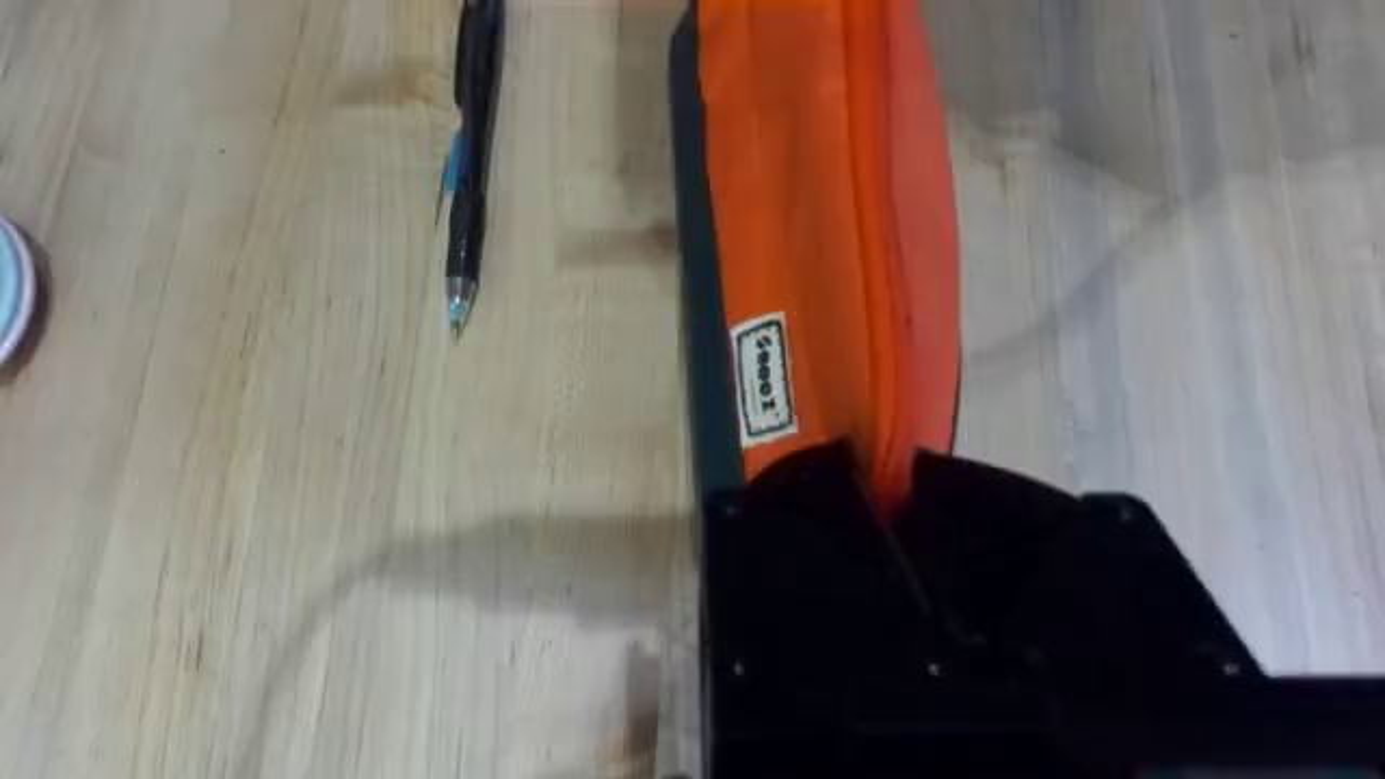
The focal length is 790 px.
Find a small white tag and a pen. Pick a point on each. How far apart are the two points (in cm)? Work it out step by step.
Small white tag: pixel (758, 336), depth ≈ 22.8 cm
Pen: pixel (487, 35), depth ≈ 30.3 cm
Gap across the image ≈ 15.5 cm
Depth gap = 30.3 − 22.8 = 7.5 cm
Straight-line distance = √(gap across the image² + depth gap²) = √(15.5² + 7.5²) = 17.2 cm
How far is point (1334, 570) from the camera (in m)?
0.27
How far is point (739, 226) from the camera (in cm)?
23.6
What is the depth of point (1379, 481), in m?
0.27
